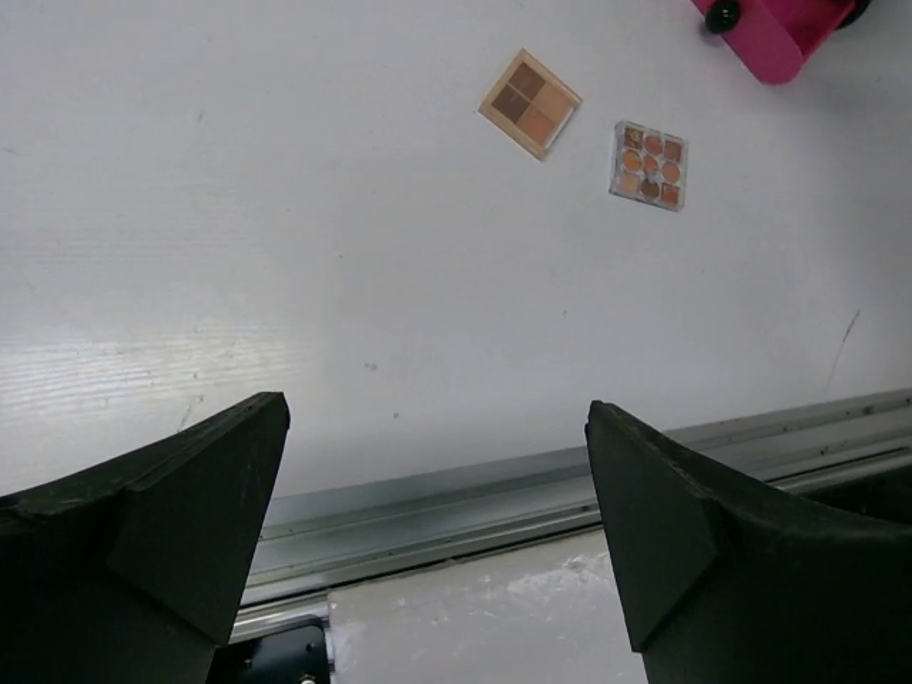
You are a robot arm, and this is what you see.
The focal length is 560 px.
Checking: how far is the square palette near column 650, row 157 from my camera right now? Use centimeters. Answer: About 49.6 cm.
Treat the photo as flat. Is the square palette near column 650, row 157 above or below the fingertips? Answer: Above.
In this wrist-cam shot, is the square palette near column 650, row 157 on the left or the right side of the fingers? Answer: Right.
